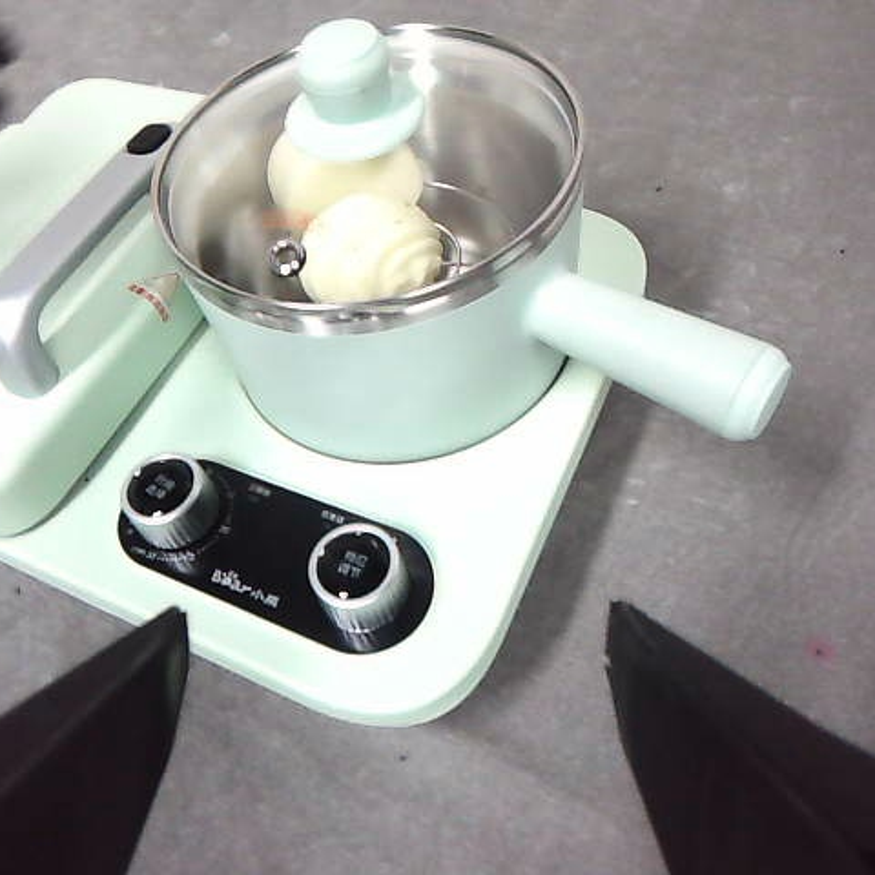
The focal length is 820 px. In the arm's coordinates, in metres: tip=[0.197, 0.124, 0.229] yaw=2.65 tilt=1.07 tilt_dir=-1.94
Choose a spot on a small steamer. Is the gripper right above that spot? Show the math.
Small steamer: pixel (400, 365)
Spot straight below the gripper: below the picture
Error right in the picture ≈ -0.018 m
Error up in the picture ≈ 0.140 m
Picture right, in the arm's axes = (cos(yaw), sin(yaw)) = (cos(2.65), sin(2.65)) = (-0.882, 0.472)
Picture up, in the arm's axes = (-sin(yaw), cos(yaw)) = (-0.472, -0.882)
Move = error right * picture right + error up * picture up = -0.018 * (-0.882, 0.472) + 0.140 * (-0.472, -0.882) = (-0.050, -0.132) m
New position = tip + move = (0.197, 0.124) + (-0.050, -0.132) = (0.147, -0.008) m
Length of the move = sqrt((-0.050)^2 + (-0.132)^2) = 0.141 m
Lined up (within 0.02 m)? 0.141 >= 0.02, so no
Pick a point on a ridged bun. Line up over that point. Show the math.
Ridged bun: pixel (369, 252)
Spot straight below the gripper: below the picture
Error right in the picture ≈ -0.028 m
Error up in the picture ≈ 0.195 m
Picture right, in the arm's axes = (cos(yaw), sin(yaw)) = (cos(2.65), sin(2.65)) = (-0.882, 0.472)
Picture up, in the arm's axes = (-sin(yaw), cos(yaw)) = (-0.472, -0.882)
Move = error right * picture right + error up * picture up = -0.028 * (-0.882, 0.472) + 0.195 * (-0.472, -0.882) = (-0.067, -0.185) m
New position = tip + move = (0.197, 0.124) + (-0.067, -0.185) = (0.130, -0.061) m
Length of the move = sqrt((-0.067)^2 + (-0.185)^2) = 0.197 m
Lined up to begin with (within 0.02 m)? 0.197 >= 0.02, so no
